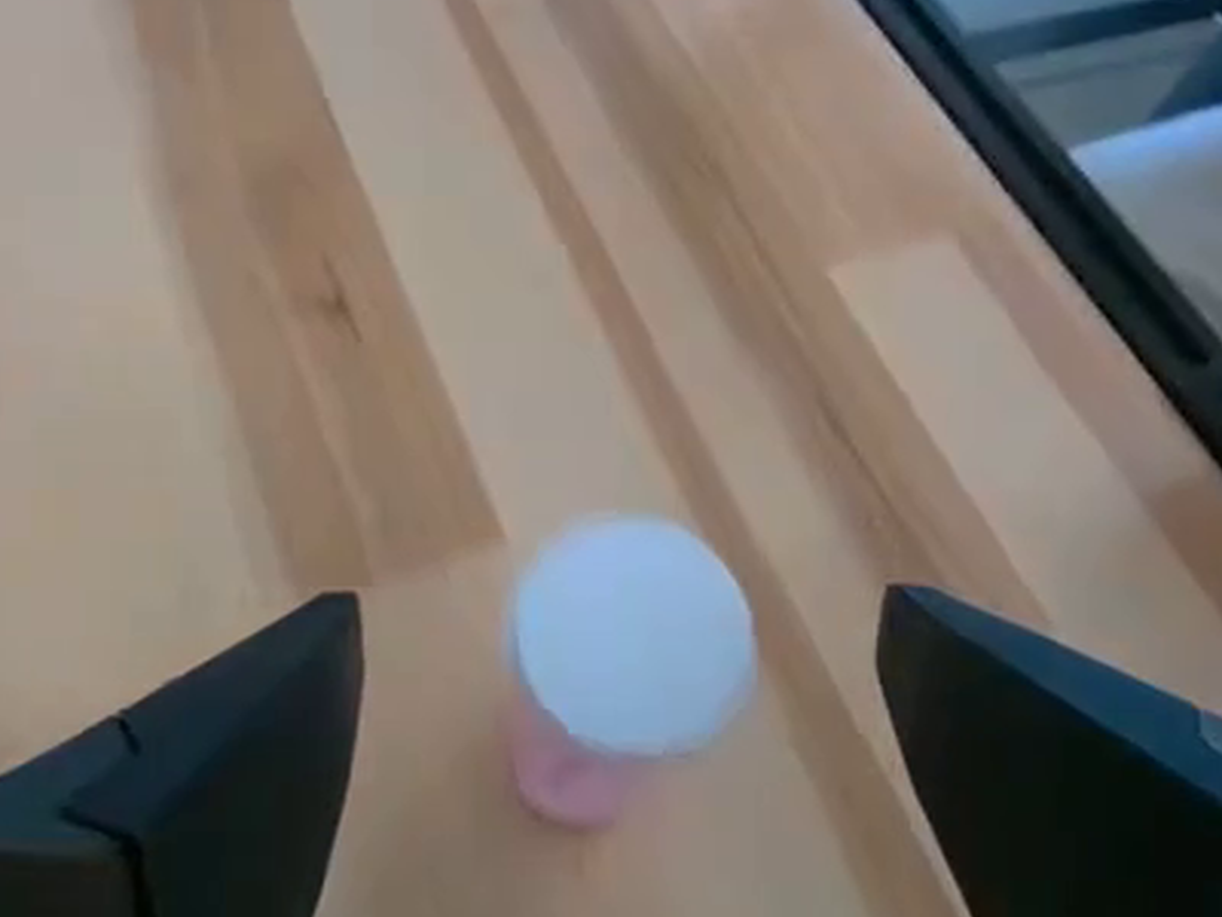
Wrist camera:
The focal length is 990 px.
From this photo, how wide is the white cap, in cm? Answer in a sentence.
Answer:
I'd put it at 2.8cm.
